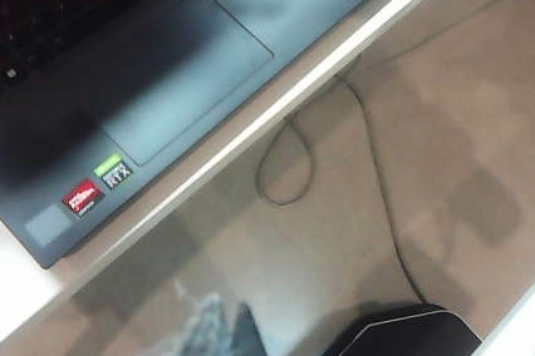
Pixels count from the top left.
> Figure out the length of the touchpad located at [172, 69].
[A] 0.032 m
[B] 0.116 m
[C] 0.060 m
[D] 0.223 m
B
